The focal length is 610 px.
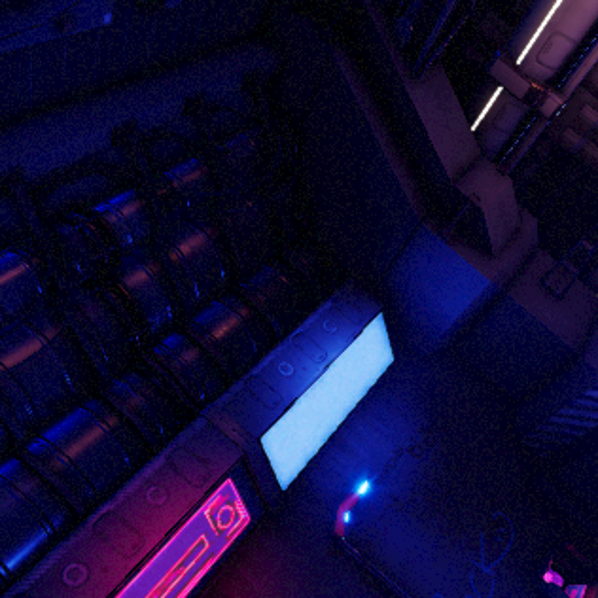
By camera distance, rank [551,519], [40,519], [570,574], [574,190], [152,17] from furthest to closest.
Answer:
[574,190]
[551,519]
[570,574]
[152,17]
[40,519]

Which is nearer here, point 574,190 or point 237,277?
point 237,277

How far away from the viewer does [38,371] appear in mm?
8861

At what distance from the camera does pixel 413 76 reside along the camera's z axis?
11.8 m

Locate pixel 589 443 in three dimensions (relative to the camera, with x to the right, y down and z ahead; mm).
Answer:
(6070, 3032, 11885)

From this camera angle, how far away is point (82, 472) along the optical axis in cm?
911

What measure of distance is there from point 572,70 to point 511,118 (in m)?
1.43

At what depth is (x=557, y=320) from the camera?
12.1m

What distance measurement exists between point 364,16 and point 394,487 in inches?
344

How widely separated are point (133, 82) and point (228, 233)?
2.82m

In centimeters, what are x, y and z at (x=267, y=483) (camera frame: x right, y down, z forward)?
(-54, 331, 1040)

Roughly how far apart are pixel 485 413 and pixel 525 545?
3211 millimetres

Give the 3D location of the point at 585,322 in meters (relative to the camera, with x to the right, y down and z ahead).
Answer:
(6.04, 0.54, 12.38)

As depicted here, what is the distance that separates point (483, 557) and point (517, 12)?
1137 centimetres

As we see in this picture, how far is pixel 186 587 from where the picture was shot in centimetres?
906

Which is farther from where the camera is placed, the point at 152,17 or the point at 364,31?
the point at 364,31

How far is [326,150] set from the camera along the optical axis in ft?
40.9

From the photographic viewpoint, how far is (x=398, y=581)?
10513 millimetres

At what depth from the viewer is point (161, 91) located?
10070mm

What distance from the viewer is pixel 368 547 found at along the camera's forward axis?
10750 mm

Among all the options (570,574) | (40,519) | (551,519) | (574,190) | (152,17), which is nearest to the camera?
(40,519)

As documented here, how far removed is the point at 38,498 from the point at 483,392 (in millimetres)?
10030

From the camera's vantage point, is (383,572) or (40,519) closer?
(40,519)
